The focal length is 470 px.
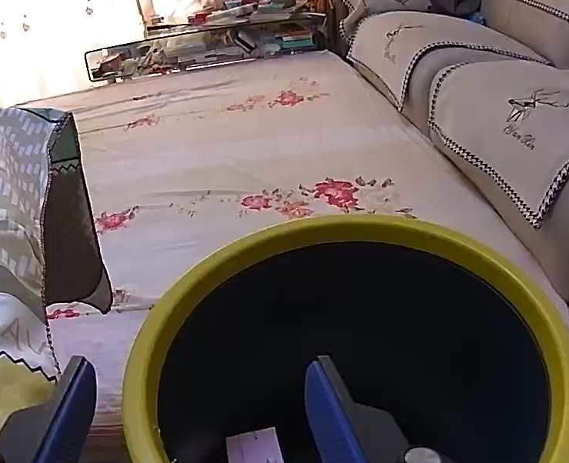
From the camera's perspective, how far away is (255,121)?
166.4 centimetres

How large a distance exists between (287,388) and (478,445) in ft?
0.481

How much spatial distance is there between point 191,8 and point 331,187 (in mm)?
1827

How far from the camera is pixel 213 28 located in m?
2.296

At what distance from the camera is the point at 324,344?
33.2cm

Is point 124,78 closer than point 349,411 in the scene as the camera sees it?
No

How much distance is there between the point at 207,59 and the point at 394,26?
108.2 centimetres

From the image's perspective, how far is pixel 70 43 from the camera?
2.438 metres

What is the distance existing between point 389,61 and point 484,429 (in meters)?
1.522

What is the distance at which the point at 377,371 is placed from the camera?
337mm

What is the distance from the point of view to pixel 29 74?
246.5cm

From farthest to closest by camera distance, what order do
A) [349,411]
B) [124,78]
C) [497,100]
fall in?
[124,78], [497,100], [349,411]

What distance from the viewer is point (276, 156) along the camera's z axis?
1.435 metres

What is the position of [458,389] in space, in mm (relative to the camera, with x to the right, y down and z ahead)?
(123, 105, 297)

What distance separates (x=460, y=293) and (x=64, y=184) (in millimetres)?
404

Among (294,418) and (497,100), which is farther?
(497,100)

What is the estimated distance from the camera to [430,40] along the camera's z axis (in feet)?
4.710

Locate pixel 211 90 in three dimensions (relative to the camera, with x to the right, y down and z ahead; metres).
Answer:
(-0.304, -0.621, 1.998)

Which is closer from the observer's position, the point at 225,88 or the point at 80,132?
the point at 80,132

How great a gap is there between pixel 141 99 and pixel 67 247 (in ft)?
5.482

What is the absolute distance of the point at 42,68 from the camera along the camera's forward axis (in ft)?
8.097

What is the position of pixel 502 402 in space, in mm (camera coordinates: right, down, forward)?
(136, 100, 253)

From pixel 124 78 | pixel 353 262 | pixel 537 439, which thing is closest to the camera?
pixel 537 439
